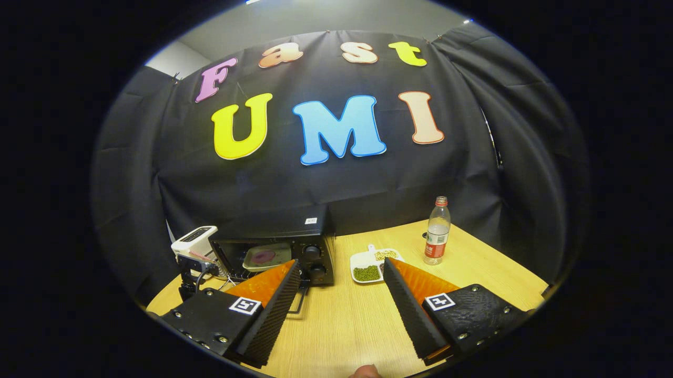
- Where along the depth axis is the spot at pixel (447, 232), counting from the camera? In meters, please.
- Maybe 0.337 meters.
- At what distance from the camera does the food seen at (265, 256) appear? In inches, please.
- Roughly 16.8 inches.
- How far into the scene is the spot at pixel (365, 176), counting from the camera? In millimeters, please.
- I'd estimate 606 millimeters.
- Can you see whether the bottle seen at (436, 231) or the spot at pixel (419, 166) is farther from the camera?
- The spot at pixel (419, 166) lies farther out.
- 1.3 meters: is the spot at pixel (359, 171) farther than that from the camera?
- Nope.
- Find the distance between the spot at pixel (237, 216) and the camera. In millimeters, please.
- Maybe 628 millimeters.
